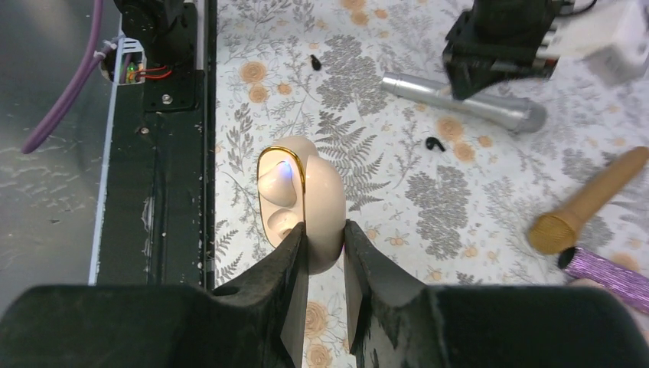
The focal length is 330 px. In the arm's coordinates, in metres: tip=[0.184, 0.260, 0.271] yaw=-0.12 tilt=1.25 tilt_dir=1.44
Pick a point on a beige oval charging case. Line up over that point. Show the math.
Beige oval charging case: pixel (301, 189)
Spot straight below the gripper: (325, 228)
Offset right in the image ≈ -0.011 m
Offset up in the image ≈ 0.012 m
Image right, in the arm's axes = (cos(yaw), sin(yaw)) = (cos(-0.12), sin(-0.12)) = (0.993, -0.120)
Image up, in the arm's axes = (-sin(yaw), cos(yaw)) = (0.120, 0.993)
Move = offset right × image right + offset up × image up = -0.011 × (0.993, -0.120) + 0.012 × (0.120, 0.993) = (-0.009, 0.013) m
Goal = tip + move = (0.184, 0.260) + (-0.009, 0.013) = (0.175, 0.273) m
Distance to move = √((-0.009)² + 0.013²) = 0.016 m
Already lined up (within 0.02 m)? 0.016 < 0.02, so yes
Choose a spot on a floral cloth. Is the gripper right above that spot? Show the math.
Floral cloth: pixel (445, 207)
Spot straight below the gripper: (325, 228)
Offset right in the image ≈ 0.169 m
Offset up in the image ≈ 0.099 m
Image right, in the arm's axes = (cos(yaw), sin(yaw)) = (cos(-0.12), sin(-0.12)) = (0.993, -0.120)
Image up, in the arm's axes = (-sin(yaw), cos(yaw)) = (0.120, 0.993)
Move = offset right × image right + offset up × image up = 0.169 × (0.993, -0.120) + 0.099 × (0.120, 0.993) = (0.180, 0.078) m
Goal = tip + move = (0.184, 0.260) + (0.180, 0.078) = (0.364, 0.338) m
Distance to move = √(0.180² + 0.078²) = 0.196 m
Lined up (within 0.02 m)? 0.196 ≥ 0.02, so no
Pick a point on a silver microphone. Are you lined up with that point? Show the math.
Silver microphone: pixel (516, 114)
Spot straight below the gripper: (325, 228)
Offset right in the image ≈ 0.271 m
Offset up in the image ≈ 0.221 m
Image right, in the arm's axes = (cos(yaw), sin(yaw)) = (cos(-0.12), sin(-0.12)) = (0.993, -0.120)
Image up, in the arm's axes = (-sin(yaw), cos(yaw)) = (0.120, 0.993)
Move = offset right × image right + offset up × image up = 0.271 × (0.993, -0.120) + 0.221 × (0.120, 0.993) = (0.296, 0.187) m
Goal = tip + move = (0.184, 0.260) + (0.296, 0.187) = (0.480, 0.447) m
Distance to move = √(0.296² + 0.187²) = 0.350 m
Lined up (within 0.02 m)? 0.350 ≥ 0.02, so no
